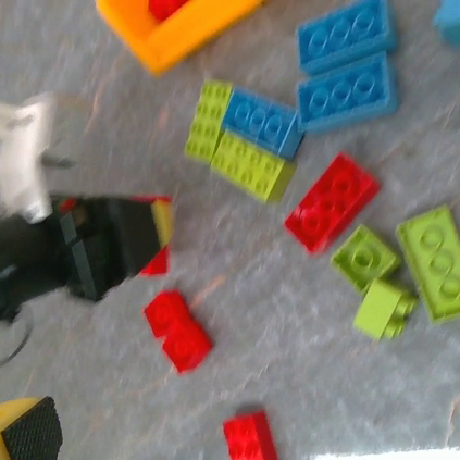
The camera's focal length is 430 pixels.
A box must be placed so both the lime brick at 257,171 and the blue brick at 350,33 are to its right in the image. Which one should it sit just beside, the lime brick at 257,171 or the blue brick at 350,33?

the lime brick

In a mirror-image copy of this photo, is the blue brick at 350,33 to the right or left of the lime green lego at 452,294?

right

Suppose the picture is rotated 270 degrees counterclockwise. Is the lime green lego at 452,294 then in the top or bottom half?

bottom

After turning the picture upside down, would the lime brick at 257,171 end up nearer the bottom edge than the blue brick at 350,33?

no

